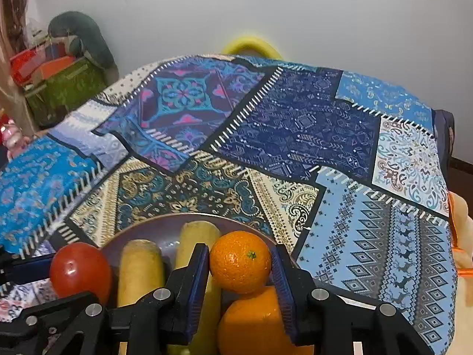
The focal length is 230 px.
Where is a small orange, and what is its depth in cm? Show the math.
Location: (240, 261)
Opposite edges: (233, 292), (247, 232)
Size in the image = √((247 - 233)² + (292 - 232)²) = 62 px
Actual size ≈ 3.2 cm
Distance from the camera = focal length × actual size / size in the image = 230 × 3.2 / 62 = 11.9 cm
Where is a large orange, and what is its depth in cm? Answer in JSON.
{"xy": [263, 336], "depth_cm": 10.6}
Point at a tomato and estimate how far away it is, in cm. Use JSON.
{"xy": [80, 273], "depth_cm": 11.7}
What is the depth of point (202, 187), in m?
0.26
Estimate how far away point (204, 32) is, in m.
0.96
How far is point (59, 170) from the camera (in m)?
0.25
